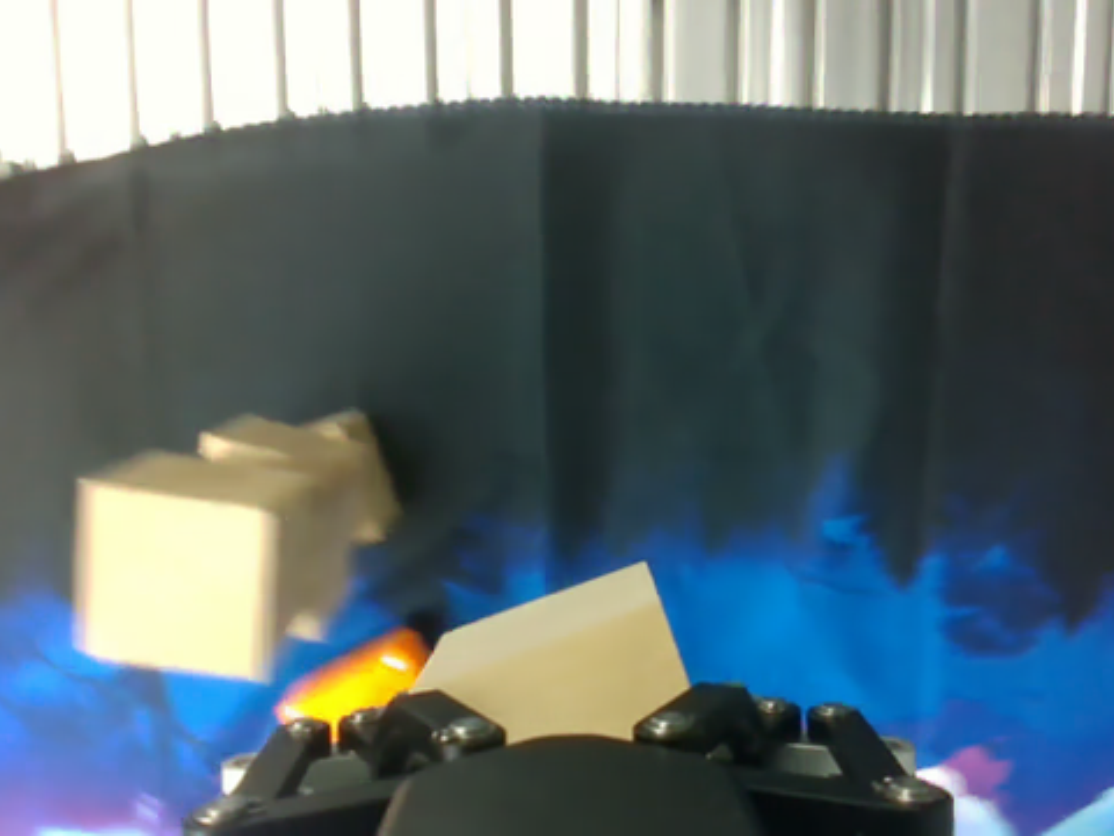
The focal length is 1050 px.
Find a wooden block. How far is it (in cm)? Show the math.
Position in the image: (193, 523)
Endpoints: (181, 668), (206, 463)
Span in pixels = √((206 − 181)² + (668 − 463)²) = 207 px
Physical span ≈ 7.3 cm
Distance = focal length × physical span / span in pixels = 1050 × 7.3 / 207 = 37.0 cm
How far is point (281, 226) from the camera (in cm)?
57.0
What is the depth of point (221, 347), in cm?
57.9
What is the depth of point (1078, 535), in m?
0.59
